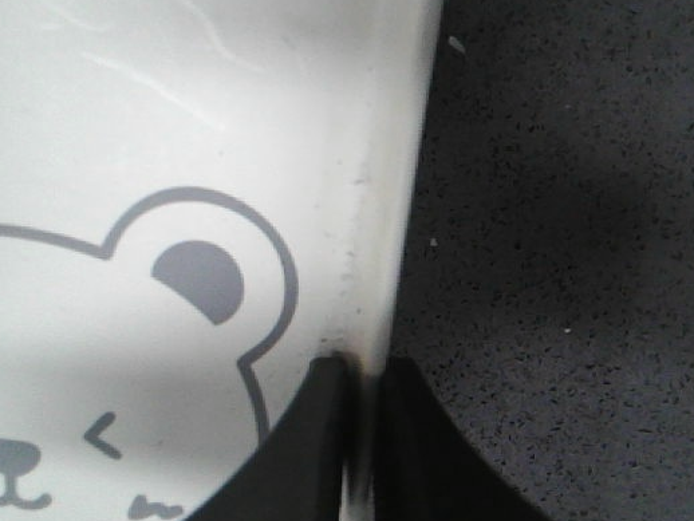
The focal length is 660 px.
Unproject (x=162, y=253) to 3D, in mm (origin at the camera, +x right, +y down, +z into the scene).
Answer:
(-32, -1, 118)

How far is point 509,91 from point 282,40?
0.130 meters

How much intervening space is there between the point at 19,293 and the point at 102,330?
15mm

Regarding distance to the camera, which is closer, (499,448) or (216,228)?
(216,228)

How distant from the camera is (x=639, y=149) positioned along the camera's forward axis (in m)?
0.227

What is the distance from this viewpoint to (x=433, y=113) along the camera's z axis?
226 mm

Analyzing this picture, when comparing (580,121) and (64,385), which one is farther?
(580,121)

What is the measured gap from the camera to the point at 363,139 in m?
0.117

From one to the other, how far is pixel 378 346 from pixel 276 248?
1.00 inches

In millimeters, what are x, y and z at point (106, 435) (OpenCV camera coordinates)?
(-43, 31, 122)

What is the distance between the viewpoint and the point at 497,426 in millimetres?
241

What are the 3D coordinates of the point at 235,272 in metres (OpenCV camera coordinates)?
(-0.020, 0.002, 0.122)

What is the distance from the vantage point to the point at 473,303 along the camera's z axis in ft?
0.771

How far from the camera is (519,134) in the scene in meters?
0.227

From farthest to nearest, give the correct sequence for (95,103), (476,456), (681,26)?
(681,26), (95,103), (476,456)

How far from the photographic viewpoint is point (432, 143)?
22.7 cm

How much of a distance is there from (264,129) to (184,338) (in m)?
0.040

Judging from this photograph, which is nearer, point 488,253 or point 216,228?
point 216,228

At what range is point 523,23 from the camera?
22.2 centimetres

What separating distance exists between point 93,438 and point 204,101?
0.207 ft

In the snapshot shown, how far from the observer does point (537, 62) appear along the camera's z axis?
224mm

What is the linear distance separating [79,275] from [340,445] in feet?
0.193

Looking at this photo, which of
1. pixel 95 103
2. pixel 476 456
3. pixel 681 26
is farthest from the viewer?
pixel 681 26
